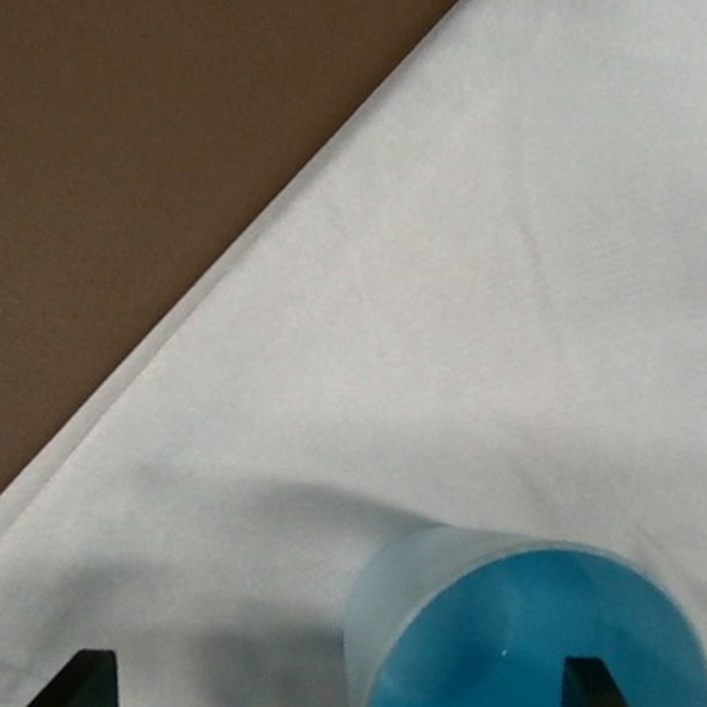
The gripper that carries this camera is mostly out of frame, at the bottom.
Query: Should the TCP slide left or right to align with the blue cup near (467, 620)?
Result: right
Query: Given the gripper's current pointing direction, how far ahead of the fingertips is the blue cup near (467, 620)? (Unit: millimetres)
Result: 67
